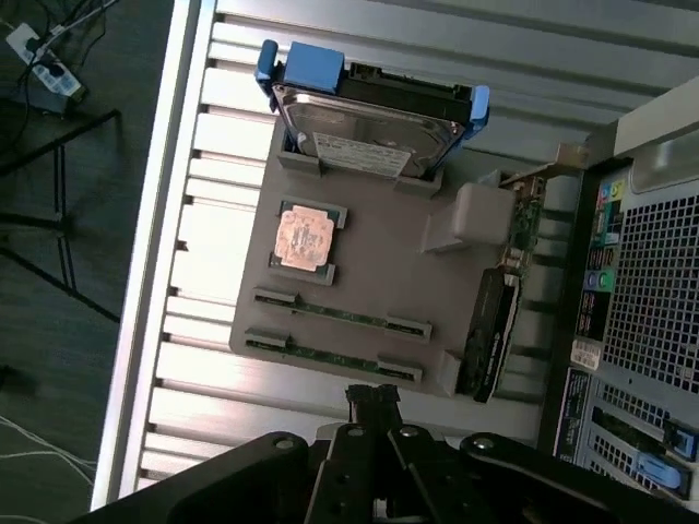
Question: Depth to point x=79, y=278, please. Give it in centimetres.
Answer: 121.5

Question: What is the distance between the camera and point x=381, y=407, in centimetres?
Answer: 13.5

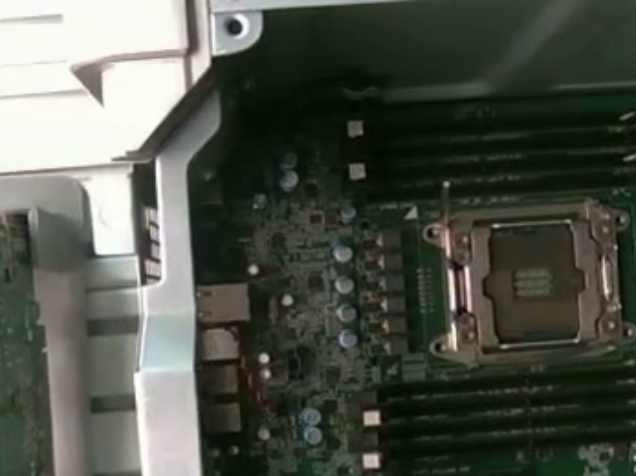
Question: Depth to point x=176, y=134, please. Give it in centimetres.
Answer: 22.1

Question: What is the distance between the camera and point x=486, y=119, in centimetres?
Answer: 36.4

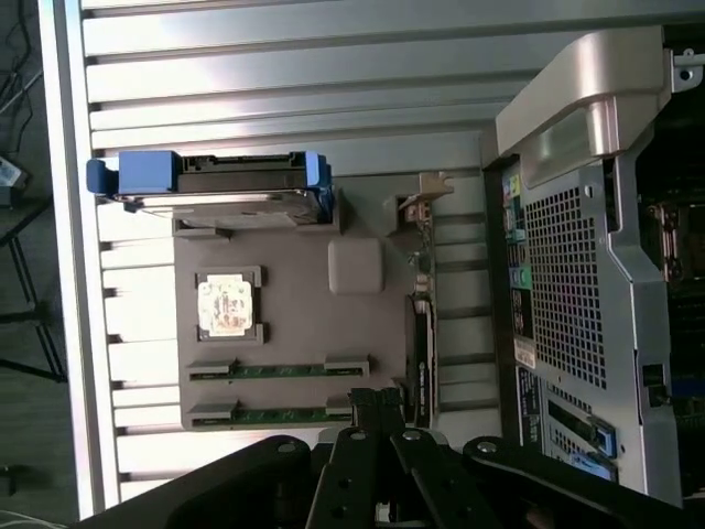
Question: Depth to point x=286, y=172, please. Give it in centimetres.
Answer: 21.4

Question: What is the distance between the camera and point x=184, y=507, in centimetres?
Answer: 7.7

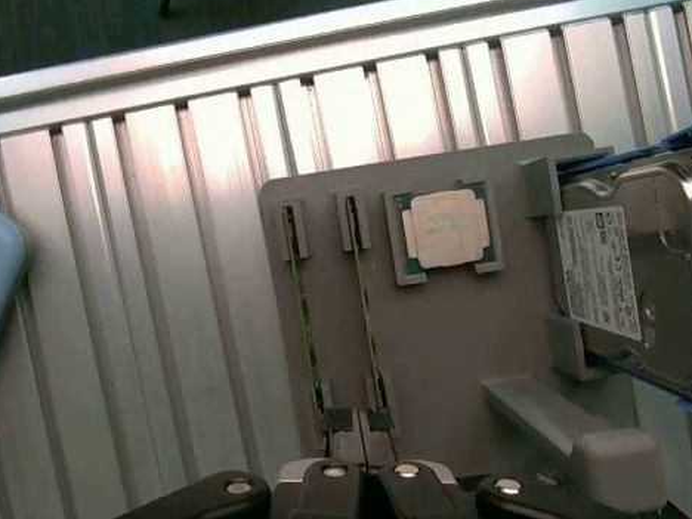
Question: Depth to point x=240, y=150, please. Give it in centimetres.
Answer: 35.9

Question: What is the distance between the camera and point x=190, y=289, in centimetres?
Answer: 36.0

